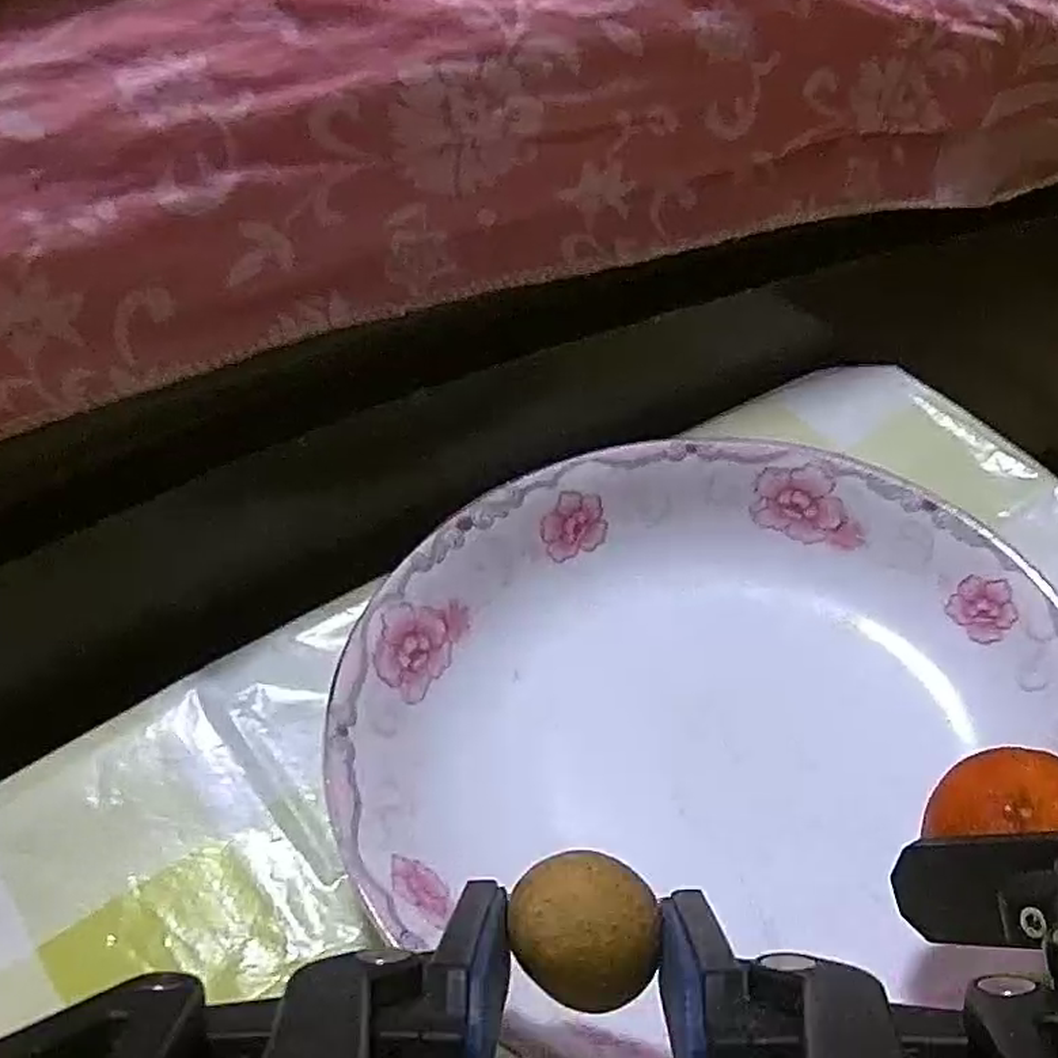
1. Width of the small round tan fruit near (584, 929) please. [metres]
My estimate is 0.024 m.
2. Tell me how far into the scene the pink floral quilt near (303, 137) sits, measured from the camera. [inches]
That's 8.7 in.
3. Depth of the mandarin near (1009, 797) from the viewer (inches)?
It's about 6.6 in away.
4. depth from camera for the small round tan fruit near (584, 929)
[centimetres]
Somewhere near 13.9 cm.
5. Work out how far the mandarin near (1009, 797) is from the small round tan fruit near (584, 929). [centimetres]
Roughly 8.2 cm.
